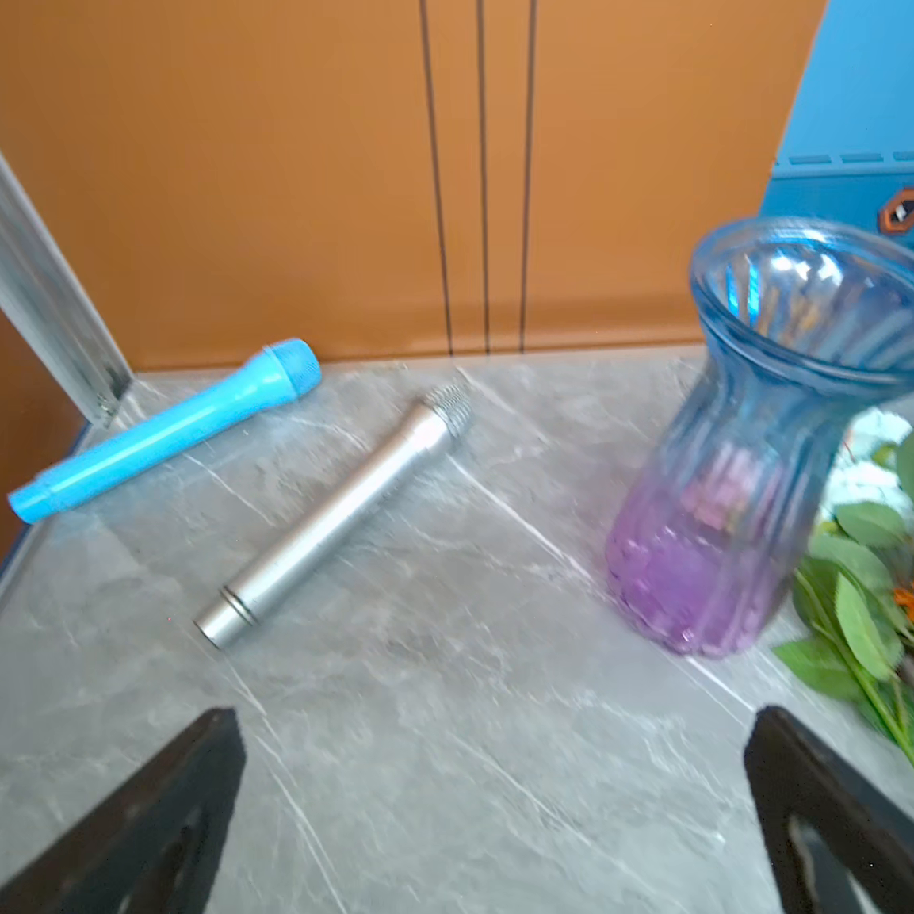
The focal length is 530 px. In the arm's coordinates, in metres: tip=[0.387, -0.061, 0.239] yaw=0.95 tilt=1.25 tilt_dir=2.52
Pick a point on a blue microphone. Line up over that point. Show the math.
Blue microphone: pixel (167, 432)
Going straight down, the gripper lands at: (493, 900)
Offset right in the image: about -0.258 m
Offset up in the image: about 0.266 m
Image right, in the arm's axes = (cos(yaw), sin(yaw)) = (cos(0.95), sin(0.95)) = (0.582, 0.813)
Image up, in the arm's axes = (-sin(yaw), cos(yaw)) = (-0.813, 0.582)
Move = offset right * image right + offset up * image up = -0.258 * (0.582, 0.813) + 0.266 * (-0.813, 0.582) = (-0.366, -0.055) m
New position = tip + move = (0.387, -0.061) + (-0.366, -0.055) = (0.021, -0.116) m
Length of the move = sqrt((-0.366)^2 + (-0.055)^2) = 0.370 m
Lined up before the move (within 0.02 m)? 0.370 >= 0.02, so no
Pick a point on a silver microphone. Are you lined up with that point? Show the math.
Silver microphone: pixel (332, 518)
Going straight down, the gripper lands at: (493, 900)
Offset right in the image: about -0.110 m
Offset up in the image: about 0.187 m
Image right, in the arm's axes = (cos(yaw), sin(yaw)) = (cos(0.95), sin(0.95)) = (0.582, 0.813)
Image up, in the arm's axes = (-sin(yaw), cos(yaw)) = (-0.813, 0.582)
Move = offset right * image right + offset up * image up = -0.110 * (0.582, 0.813) + 0.187 * (-0.813, 0.582) = (-0.216, 0.019) m
New position = tip + move = (0.387, -0.061) + (-0.216, 0.019) = (0.171, -0.042) m
Length of the move = sqrt((-0.216)^2 + 0.019^2) = 0.217 m
Lined up (within 0.02 m)? 0.217 >= 0.02, so no
